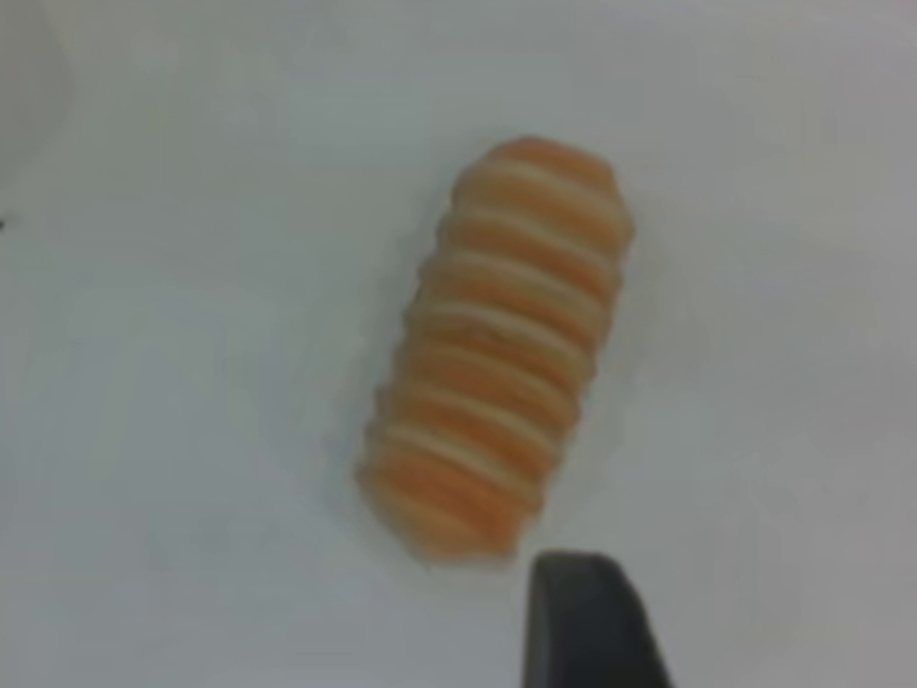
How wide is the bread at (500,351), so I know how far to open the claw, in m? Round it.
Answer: 0.06
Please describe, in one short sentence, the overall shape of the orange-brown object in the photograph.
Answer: The object is elongated, with ridged sides and tapered ends.
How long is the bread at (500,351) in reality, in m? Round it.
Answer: 0.15
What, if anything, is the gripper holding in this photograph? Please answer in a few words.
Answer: Nothing that can be seen.
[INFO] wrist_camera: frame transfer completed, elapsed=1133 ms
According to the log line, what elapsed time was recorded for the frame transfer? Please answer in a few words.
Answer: 1133 ms
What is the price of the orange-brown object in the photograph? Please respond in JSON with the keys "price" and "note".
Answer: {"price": null, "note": "The price cannot be determined from the photograph."}
